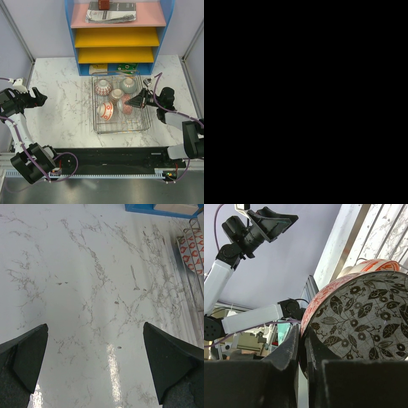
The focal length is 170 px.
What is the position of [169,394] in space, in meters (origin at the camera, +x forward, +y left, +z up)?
(0.097, -0.039, -0.052)

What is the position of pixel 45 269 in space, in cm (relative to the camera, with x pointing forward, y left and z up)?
(32.9, 11.3, 7.3)

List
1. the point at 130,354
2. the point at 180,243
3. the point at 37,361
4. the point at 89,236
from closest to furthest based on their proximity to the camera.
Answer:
the point at 37,361, the point at 130,354, the point at 89,236, the point at 180,243

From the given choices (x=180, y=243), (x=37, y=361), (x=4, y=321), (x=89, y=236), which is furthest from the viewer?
(x=180, y=243)

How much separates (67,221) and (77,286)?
0.491 feet

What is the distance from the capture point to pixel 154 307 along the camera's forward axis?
390 millimetres

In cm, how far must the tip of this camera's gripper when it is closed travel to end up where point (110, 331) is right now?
20.1

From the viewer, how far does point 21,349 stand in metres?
0.097

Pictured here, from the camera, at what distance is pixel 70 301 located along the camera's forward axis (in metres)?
0.332

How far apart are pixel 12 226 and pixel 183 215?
0.440 m

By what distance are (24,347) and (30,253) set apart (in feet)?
0.905

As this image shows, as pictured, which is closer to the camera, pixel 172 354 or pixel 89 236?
pixel 172 354

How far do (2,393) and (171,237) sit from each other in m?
0.495

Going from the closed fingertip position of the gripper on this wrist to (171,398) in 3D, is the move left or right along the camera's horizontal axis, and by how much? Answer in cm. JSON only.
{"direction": "right", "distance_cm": 4.6}

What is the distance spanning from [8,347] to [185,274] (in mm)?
453

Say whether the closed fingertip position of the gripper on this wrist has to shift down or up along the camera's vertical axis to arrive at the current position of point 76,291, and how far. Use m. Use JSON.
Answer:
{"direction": "up", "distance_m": 0.049}

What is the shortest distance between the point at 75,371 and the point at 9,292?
19.2 centimetres

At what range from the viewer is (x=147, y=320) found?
1.237 ft

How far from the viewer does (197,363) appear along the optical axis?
0.070m

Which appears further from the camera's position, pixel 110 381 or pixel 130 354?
pixel 130 354

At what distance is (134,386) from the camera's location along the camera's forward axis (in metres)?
0.339

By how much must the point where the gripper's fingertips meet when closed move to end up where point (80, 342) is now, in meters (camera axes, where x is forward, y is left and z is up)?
(0.173, 0.036, -0.052)

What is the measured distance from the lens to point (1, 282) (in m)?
0.299

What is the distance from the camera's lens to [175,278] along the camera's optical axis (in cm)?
42.6

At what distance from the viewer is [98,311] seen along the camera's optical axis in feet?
1.136

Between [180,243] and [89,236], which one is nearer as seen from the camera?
[89,236]

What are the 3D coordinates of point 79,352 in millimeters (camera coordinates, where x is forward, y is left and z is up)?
(318, 44, -89)
